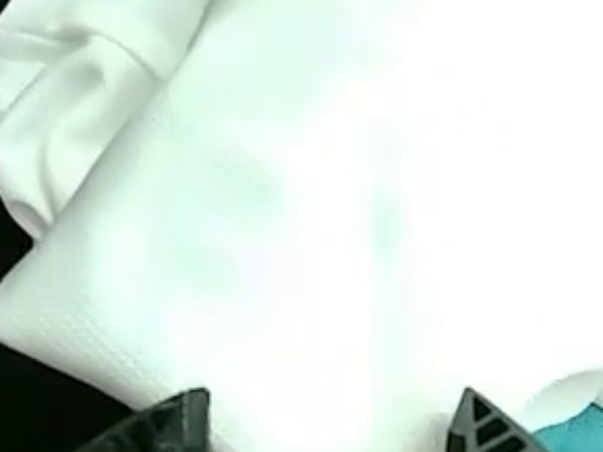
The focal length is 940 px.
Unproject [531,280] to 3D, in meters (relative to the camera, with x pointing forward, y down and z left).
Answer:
(0.160, 0.009, -0.039)

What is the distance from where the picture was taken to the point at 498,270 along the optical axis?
0.518 ft

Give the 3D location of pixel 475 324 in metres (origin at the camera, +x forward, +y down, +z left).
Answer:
(0.150, 0.016, -0.028)

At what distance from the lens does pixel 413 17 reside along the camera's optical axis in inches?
6.29

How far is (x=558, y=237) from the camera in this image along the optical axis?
6.41 inches

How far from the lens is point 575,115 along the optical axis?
0.546ft

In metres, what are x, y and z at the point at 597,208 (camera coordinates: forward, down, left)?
(0.166, -0.003, -0.052)

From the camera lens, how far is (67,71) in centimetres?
19.1

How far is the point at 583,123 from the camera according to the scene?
167 millimetres

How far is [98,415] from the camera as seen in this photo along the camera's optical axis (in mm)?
216

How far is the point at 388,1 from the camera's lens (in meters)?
0.16

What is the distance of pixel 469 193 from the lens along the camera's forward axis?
0.519 feet
